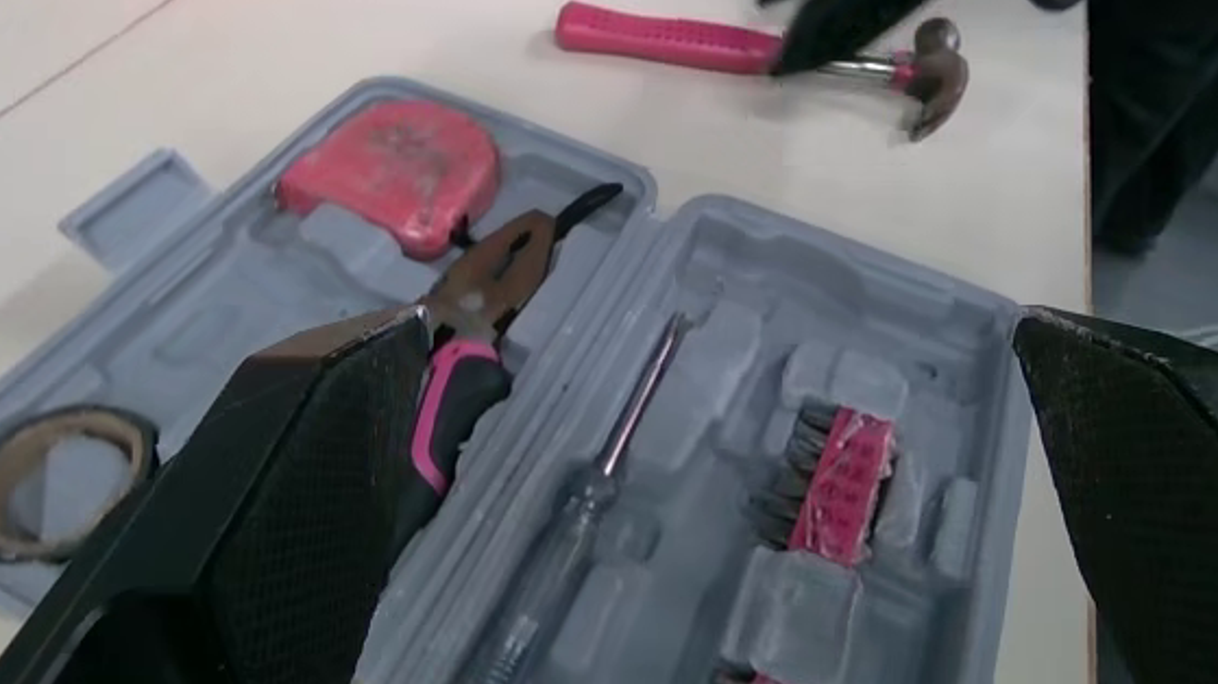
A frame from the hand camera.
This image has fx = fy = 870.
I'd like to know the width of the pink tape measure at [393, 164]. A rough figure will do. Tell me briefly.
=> Something like 62 millimetres.
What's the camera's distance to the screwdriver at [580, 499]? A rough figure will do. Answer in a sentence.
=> Its depth is about 219 millimetres.
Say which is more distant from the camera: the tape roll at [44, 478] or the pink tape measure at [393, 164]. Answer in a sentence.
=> The pink tape measure is further away.
